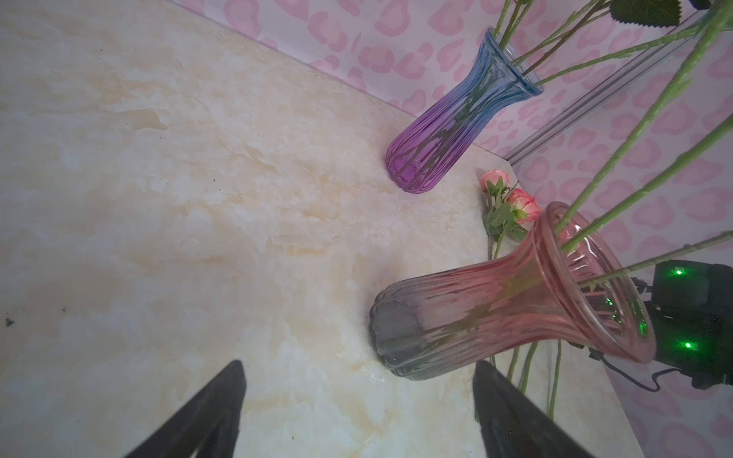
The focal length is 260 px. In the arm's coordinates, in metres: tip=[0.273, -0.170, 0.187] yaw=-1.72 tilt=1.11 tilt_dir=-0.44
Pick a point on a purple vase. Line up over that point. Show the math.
Purple vase: pixel (428, 147)
Spot straight below the gripper: (251, 394)
Error right in the image ≈ 0.186 m
Error up in the image ≈ 0.306 m
Image right, in the arm's axes = (cos(yaw), sin(yaw)) = (cos(-1.72), sin(-1.72)) = (-0.149, -0.989)
Image up, in the arm's axes = (-sin(yaw), cos(yaw)) = (0.989, -0.149)
Move = error right × image right + error up × image up = 0.186 × (-0.149, -0.989) + 0.306 × (0.989, -0.149) = (0.275, -0.230) m
New position = tip + move = (0.273, -0.170) + (0.275, -0.230) = (0.548, -0.400) m
Length of the move = √(0.275² + (-0.230)²) = 0.359 m
Already lined up (within 0.02 m)? 0.359 ≥ 0.02, so no
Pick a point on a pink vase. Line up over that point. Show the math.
Pink vase: pixel (449, 318)
Spot straight below the gripper: (251, 394)
Error right in the image ≈ 0.135 m
Error up in the image ≈ 0.051 m
Image right, in the arm's axes = (cos(yaw), sin(yaw)) = (cos(-1.72), sin(-1.72)) = (-0.149, -0.989)
Image up, in the arm's axes = (-sin(yaw), cos(yaw)) = (0.989, -0.149)
Move = error right × image right + error up × image up = 0.135 × (-0.149, -0.989) + 0.051 × (0.989, -0.149) = (0.030, -0.141) m
New position = tip + move = (0.273, -0.170) + (0.030, -0.141) = (0.303, -0.311) m
Length of the move = √(0.030² + (-0.141)²) = 0.144 m
Already lined up (within 0.02 m)? 0.144 ≥ 0.02, so no
